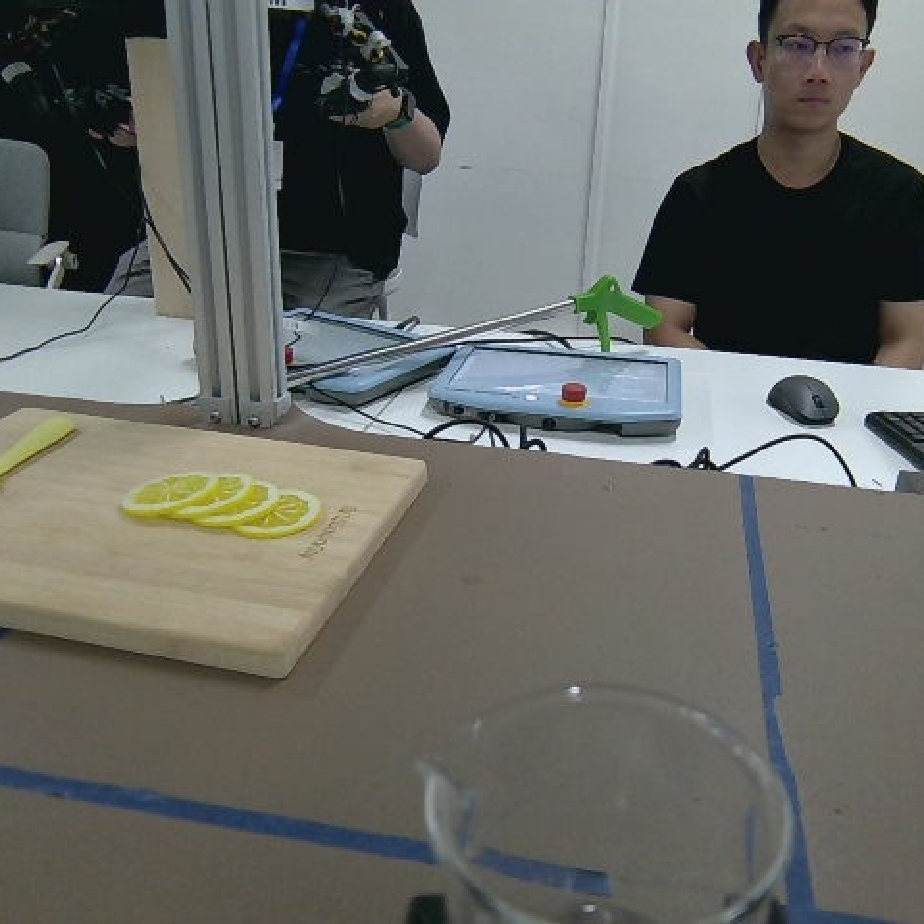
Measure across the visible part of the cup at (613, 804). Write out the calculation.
Physical size ≈ 15.2 cm
Edges: (424, 804), (790, 804)
Size in the image = 790 - 424 = 366 px
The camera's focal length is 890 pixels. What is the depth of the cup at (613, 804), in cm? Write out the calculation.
Depth = focal length * physical size / size in the image = 890 * 15.2 / 366 = 37.0 cm
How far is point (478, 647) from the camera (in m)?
0.47
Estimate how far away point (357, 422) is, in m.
1.01
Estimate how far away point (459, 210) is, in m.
2.55
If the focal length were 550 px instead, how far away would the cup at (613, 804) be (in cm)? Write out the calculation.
Depth = focal length * physical size / size in the image = 550 * 15.2 / 366 = 22.8 cm
